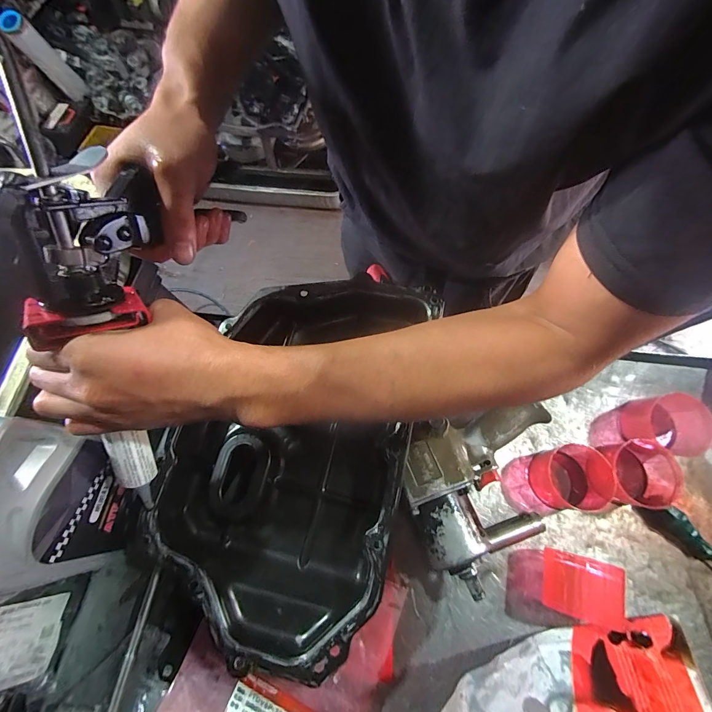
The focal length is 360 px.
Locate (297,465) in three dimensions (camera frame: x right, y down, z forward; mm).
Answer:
(-63, 117, 381)

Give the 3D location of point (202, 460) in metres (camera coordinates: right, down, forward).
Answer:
(-0.167, 0.114, 0.389)

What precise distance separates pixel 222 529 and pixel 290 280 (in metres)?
1.244

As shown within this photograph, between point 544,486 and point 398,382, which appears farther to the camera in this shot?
point 544,486

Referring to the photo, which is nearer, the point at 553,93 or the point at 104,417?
the point at 553,93

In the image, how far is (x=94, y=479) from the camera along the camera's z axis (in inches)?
12.29

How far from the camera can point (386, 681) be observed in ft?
1.116

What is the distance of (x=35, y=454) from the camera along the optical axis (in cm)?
25.7

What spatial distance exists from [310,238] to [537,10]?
4.753ft

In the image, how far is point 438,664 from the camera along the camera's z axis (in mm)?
344

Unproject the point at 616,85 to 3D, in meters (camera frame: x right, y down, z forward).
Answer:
(0.099, -0.103, 0.135)

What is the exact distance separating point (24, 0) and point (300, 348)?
7.497 ft

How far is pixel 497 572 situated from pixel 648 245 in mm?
345

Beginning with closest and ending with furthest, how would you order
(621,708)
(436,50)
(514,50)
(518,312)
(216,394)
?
(514,50)
(436,50)
(216,394)
(518,312)
(621,708)

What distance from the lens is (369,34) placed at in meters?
0.217

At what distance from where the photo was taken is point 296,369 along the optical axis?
232 mm

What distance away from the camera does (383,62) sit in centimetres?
22.6

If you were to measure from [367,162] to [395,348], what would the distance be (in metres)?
0.172

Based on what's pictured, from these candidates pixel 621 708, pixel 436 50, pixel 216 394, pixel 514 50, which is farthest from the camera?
pixel 621 708

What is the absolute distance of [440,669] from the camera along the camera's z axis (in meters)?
0.341

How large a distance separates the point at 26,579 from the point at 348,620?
0.243m

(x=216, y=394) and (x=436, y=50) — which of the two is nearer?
(x=436, y=50)

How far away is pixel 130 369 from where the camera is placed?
217mm
